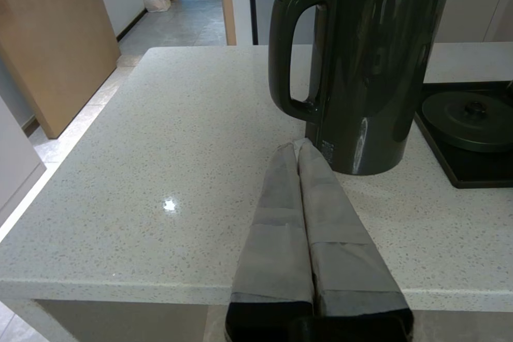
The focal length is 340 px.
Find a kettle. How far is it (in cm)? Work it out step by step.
Location: (369, 75)
Opposite edges: (268, 79), (424, 79)
Size in the image = 424 - 268 = 156 px
Physical size ≈ 17.2 cm
Distance = focal length * physical size / size in the image = 340 * 17.2 / 156 = 37.5 cm
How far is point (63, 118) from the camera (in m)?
2.34
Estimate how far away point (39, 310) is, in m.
0.39
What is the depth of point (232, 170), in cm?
47.7
